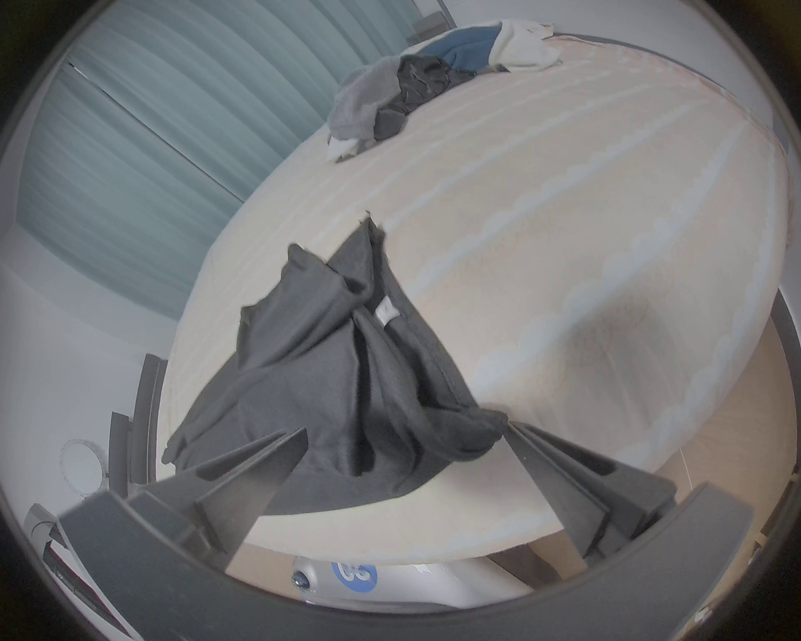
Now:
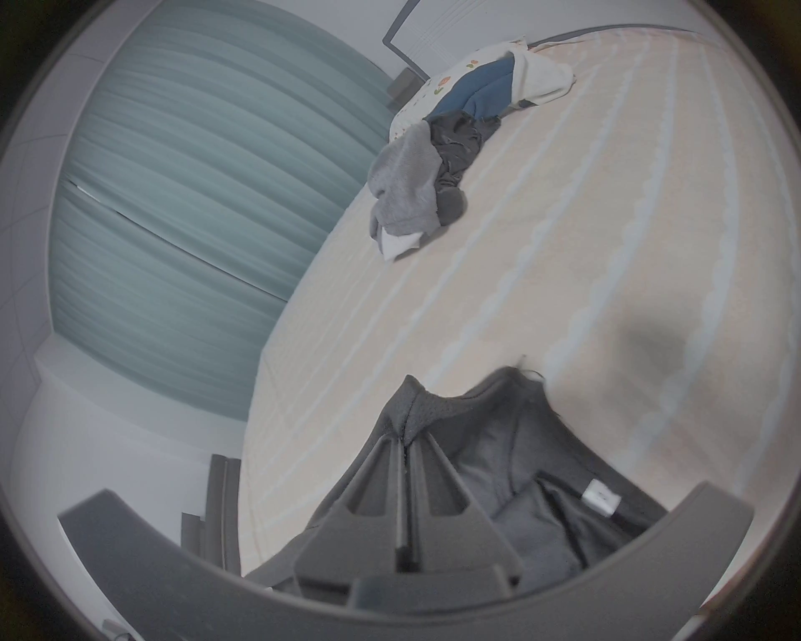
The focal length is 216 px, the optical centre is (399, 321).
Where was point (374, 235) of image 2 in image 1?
[329, 141]
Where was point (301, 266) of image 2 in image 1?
[267, 170]
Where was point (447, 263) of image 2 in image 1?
[365, 165]
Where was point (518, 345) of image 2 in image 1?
[375, 213]
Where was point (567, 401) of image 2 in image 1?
[386, 245]
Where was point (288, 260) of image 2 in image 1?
[259, 163]
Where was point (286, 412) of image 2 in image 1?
[216, 289]
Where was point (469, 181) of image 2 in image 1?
[417, 113]
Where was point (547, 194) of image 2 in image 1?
[455, 126]
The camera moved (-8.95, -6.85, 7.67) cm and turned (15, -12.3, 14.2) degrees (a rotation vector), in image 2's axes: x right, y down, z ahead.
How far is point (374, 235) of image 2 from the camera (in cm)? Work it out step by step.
In image 1: (329, 141)
Lens distortion: too large to triangulate
Depth ≈ 44.0 cm
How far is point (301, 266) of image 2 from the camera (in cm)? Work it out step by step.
In image 1: (267, 170)
Lens distortion: too large to triangulate
Depth ≈ 142.6 cm
